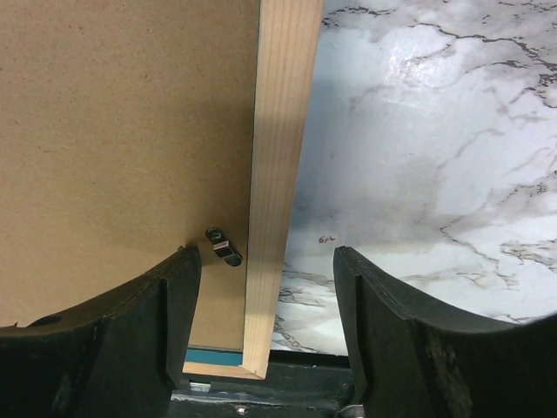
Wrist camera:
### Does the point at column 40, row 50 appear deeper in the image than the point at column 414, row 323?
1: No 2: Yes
2

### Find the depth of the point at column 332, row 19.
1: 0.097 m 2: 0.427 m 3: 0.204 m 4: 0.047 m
1

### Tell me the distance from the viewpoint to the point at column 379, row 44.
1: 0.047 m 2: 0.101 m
2

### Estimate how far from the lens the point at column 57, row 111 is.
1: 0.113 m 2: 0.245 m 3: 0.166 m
1

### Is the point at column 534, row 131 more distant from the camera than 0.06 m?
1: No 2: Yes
2

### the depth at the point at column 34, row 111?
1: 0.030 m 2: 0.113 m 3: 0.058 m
2

